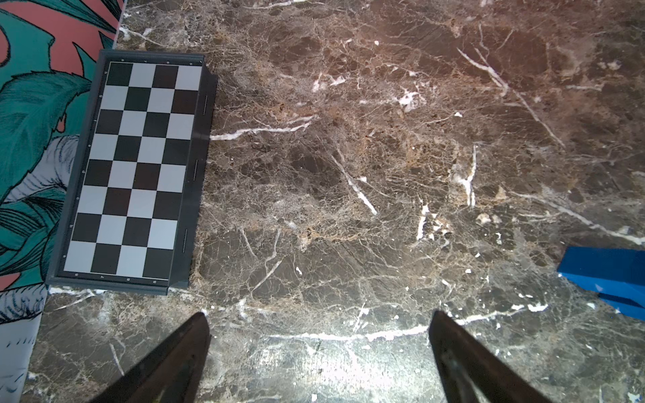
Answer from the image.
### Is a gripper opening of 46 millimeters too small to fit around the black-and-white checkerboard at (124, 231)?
yes

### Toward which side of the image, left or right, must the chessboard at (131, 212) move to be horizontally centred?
right

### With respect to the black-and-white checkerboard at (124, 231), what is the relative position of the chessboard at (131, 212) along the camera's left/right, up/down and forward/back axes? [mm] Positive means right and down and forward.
[+4, -19, +3]

